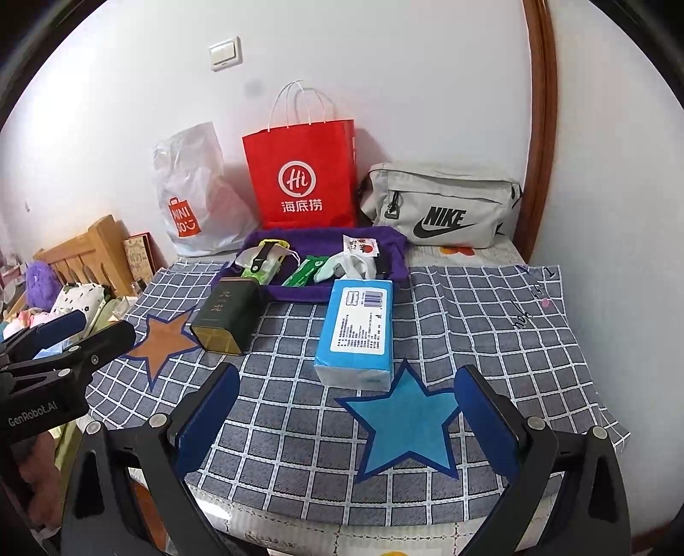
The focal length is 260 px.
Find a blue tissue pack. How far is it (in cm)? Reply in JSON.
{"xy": [358, 329], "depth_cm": 32.7}
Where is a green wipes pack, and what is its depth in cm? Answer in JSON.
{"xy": [304, 269], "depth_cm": 51.2}
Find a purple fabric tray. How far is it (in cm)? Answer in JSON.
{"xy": [299, 293], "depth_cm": 43.5}
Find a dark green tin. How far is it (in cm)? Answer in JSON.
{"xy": [227, 314], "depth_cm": 35.5}
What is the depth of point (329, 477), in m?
0.234
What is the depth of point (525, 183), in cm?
57.0
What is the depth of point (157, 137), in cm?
54.8
